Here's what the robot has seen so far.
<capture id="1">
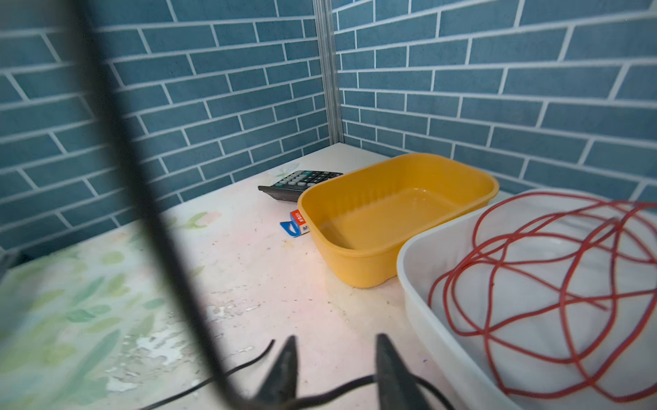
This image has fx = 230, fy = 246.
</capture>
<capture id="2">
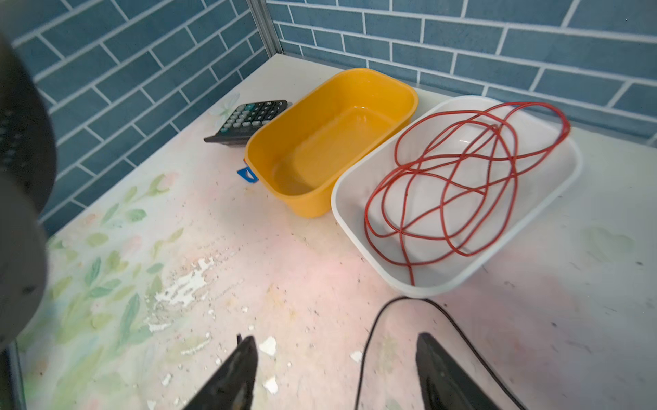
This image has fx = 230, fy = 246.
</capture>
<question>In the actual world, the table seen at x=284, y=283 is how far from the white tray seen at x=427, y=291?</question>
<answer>Around 176 millimeters</answer>
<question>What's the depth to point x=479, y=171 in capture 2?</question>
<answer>Around 311 millimeters</answer>
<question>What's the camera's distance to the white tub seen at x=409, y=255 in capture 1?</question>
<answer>Around 221 millimeters</answer>
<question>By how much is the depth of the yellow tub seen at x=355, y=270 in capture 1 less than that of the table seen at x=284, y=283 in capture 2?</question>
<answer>58 millimeters</answer>
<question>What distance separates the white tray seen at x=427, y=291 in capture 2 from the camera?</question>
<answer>Around 195 millimeters</answer>
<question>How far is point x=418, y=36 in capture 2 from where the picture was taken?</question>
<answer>Around 408 millimeters</answer>
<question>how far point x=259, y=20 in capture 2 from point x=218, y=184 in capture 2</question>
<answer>Around 464 millimeters</answer>
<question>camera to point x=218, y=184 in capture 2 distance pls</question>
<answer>Around 415 millimeters</answer>
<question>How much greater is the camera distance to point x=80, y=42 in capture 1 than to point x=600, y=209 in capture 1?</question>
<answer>Around 142 millimeters</answer>
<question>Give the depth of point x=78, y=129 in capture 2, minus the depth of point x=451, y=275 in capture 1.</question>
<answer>193 millimeters</answer>
